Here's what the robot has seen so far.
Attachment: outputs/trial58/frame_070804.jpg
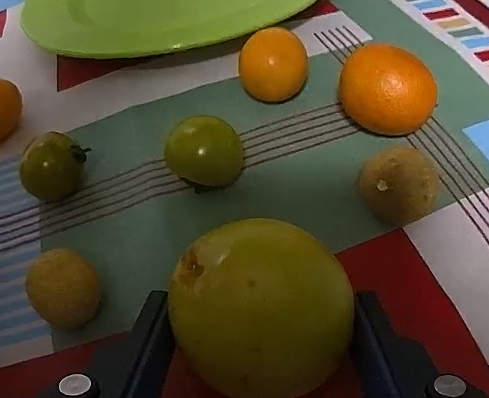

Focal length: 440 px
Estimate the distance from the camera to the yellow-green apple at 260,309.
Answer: about 3.6 inches
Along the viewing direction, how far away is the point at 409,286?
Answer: about 5.6 inches
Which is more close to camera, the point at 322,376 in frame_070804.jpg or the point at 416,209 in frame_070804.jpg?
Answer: the point at 322,376 in frame_070804.jpg
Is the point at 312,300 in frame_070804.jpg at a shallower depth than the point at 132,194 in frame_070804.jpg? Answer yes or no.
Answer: yes
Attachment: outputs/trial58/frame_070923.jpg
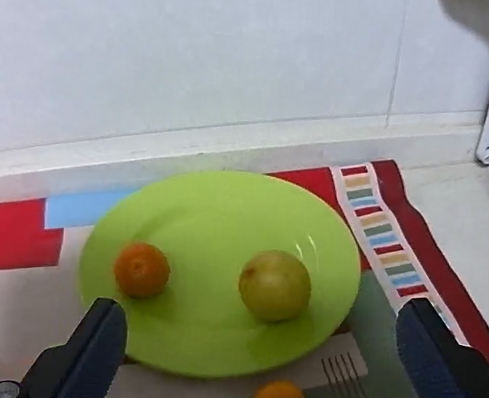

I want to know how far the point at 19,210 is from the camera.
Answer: about 15.6 inches
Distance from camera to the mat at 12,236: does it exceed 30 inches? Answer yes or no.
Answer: no
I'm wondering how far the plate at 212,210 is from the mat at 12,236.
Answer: about 7.6 inches
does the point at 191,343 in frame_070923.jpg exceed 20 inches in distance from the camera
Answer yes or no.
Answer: no
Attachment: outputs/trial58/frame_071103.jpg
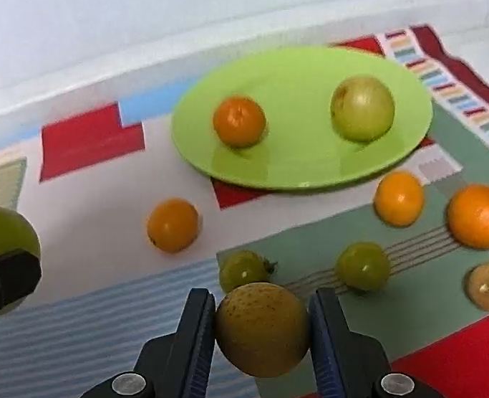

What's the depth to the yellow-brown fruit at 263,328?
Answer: about 4.2 inches
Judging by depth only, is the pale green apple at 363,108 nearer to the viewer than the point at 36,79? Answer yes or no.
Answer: yes
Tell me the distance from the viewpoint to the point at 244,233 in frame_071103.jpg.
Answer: about 11.4 inches
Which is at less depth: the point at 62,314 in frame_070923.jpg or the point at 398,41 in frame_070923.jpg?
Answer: the point at 62,314 in frame_070923.jpg
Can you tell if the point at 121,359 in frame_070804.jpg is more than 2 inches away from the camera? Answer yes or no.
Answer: yes
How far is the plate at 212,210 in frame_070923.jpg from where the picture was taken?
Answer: about 15.7 inches
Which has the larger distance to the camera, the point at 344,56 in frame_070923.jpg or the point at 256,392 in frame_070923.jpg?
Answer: the point at 344,56 in frame_070923.jpg
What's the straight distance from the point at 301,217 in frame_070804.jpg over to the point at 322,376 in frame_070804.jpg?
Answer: about 2.9 inches
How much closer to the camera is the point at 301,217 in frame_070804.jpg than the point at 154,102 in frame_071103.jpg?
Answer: 10.5 inches
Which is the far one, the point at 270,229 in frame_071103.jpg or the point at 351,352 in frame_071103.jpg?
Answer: the point at 270,229 in frame_071103.jpg
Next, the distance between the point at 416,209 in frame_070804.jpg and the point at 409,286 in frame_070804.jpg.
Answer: about 1.0 inches
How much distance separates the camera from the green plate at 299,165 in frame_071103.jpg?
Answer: about 12.5 inches
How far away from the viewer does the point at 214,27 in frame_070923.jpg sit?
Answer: about 14.2 inches
